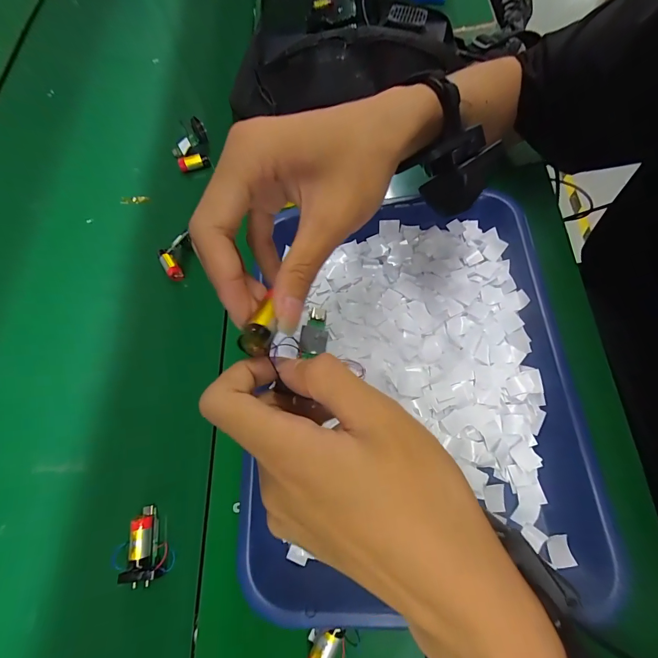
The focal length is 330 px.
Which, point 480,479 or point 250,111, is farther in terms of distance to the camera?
point 250,111

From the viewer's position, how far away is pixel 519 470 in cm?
25.3

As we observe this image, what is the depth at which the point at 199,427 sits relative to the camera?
44.8cm

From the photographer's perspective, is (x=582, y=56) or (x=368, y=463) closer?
(x=368, y=463)

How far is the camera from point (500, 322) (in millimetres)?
284

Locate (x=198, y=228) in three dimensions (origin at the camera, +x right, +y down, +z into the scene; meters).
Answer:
(-0.056, -0.043, 0.144)

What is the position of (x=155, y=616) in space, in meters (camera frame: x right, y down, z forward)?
(-0.167, 0.277, 0.322)

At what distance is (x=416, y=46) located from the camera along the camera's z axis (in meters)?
0.380

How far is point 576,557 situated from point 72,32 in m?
1.605

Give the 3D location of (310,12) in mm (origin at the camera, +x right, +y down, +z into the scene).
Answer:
(-26, -445, 470)

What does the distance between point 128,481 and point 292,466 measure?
38.2cm

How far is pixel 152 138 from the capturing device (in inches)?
54.01

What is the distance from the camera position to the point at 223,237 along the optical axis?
0.147 metres

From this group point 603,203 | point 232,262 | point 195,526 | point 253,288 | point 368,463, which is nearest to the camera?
point 368,463

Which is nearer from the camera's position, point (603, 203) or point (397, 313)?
point (397, 313)

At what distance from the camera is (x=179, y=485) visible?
0.413 meters

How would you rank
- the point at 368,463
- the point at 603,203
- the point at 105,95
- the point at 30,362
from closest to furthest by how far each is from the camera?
the point at 368,463 → the point at 603,203 → the point at 30,362 → the point at 105,95

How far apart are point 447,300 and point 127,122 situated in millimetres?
1602

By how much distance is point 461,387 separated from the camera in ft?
0.894

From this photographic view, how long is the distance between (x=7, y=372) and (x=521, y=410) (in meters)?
1.306

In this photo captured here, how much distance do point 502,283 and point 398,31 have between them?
303mm

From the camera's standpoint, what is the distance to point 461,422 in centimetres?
26.7
